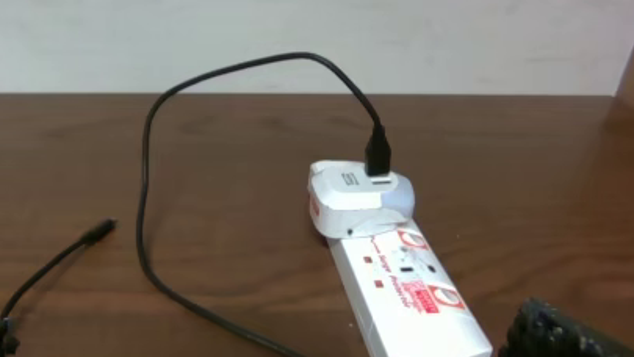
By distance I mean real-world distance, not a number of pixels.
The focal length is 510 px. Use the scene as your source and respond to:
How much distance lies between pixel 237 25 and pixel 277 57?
0.059 m

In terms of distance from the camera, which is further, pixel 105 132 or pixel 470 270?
pixel 105 132

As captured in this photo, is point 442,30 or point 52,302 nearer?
point 52,302

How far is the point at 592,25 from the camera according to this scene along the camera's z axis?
0.645 m

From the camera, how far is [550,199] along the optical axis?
1.515 ft

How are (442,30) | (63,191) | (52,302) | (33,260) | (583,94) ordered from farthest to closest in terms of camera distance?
(583,94)
(442,30)
(63,191)
(33,260)
(52,302)

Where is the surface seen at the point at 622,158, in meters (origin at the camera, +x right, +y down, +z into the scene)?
(0.292, -0.019, 0.537)

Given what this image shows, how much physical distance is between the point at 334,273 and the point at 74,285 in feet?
0.578

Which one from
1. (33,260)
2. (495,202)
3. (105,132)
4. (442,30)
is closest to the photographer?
(33,260)

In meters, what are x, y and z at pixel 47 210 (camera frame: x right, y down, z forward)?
(-0.217, 0.026, 0.383)

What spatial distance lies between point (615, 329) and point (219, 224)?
10.55 inches

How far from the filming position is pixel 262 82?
23.65 inches

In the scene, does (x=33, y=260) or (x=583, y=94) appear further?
(x=583, y=94)

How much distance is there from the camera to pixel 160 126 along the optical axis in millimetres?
520

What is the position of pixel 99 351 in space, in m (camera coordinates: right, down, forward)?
(-0.126, 0.101, 0.281)

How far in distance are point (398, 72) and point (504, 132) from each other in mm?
141

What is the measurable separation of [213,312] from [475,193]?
0.257 meters

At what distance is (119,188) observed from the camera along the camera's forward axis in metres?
0.417

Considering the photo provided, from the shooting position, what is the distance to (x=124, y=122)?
0.517 meters

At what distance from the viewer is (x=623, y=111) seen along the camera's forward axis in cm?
63.7

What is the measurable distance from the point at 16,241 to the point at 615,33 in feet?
2.261

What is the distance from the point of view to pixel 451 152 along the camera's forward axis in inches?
20.47

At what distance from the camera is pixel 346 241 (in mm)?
351
